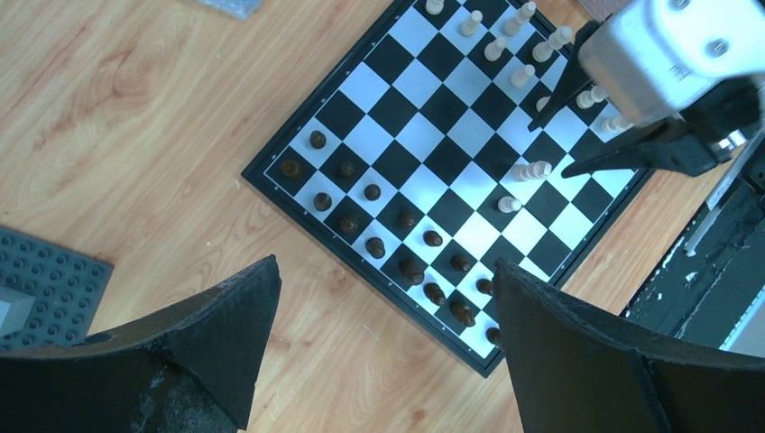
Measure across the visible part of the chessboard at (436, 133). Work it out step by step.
True span ≈ 31.3 cm
Opposite edges: (344, 57), (585, 256)
Span in pixels = sqrt((585 - 344)^2 + (256 - 57)^2) = 313 px
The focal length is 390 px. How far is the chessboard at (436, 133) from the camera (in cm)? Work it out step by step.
Distance = focal length * true span / span in pixels = 390 * 31.3 / 313 = 39.0 cm
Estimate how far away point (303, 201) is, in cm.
37.0
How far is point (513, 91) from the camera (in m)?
0.39
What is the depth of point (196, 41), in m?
0.37
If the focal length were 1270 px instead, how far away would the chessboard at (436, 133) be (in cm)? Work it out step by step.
Distance = focal length * true span / span in pixels = 1270 * 31.3 / 313 = 127.0 cm
